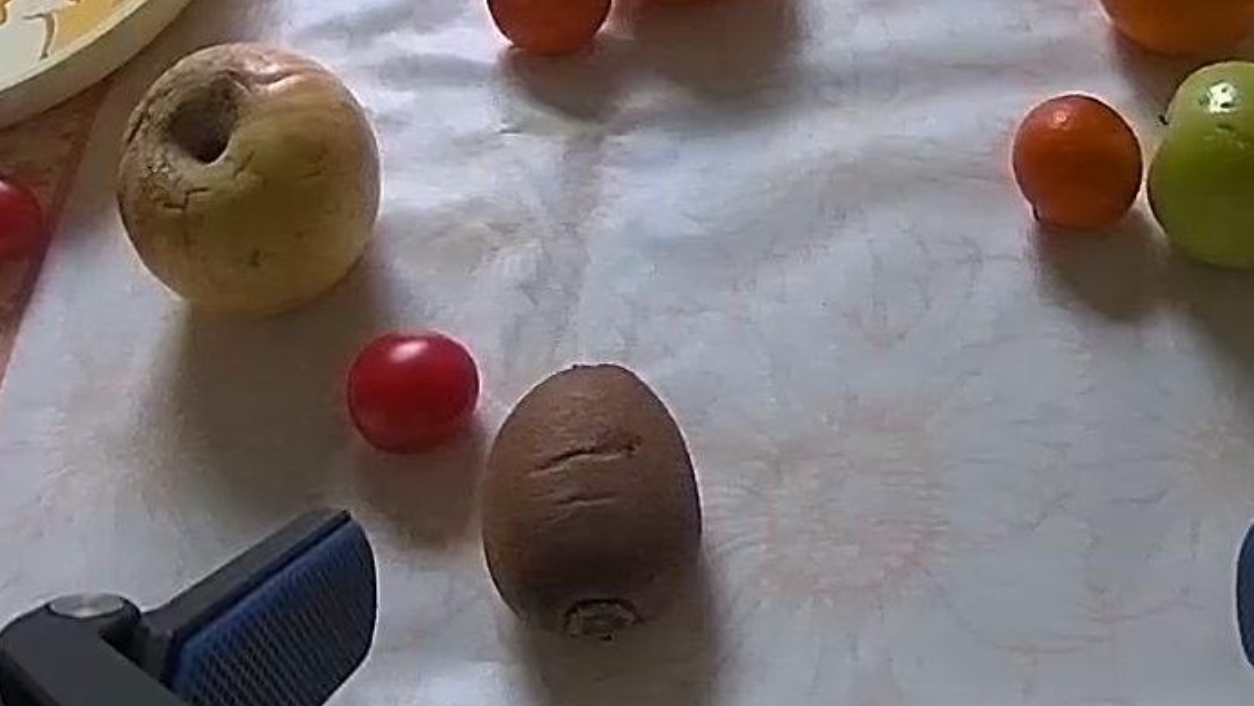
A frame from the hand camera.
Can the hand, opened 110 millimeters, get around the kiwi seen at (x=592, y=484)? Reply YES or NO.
YES

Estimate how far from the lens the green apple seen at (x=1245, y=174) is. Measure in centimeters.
Roughly 33.3 centimeters from the viewpoint.

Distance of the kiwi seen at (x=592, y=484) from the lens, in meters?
Estimated at 0.288 meters.

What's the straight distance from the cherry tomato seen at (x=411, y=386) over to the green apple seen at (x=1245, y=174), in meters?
My estimate is 0.215 meters.

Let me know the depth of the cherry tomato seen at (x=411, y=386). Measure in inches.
The cherry tomato seen at (x=411, y=386) sits about 12.5 inches away.

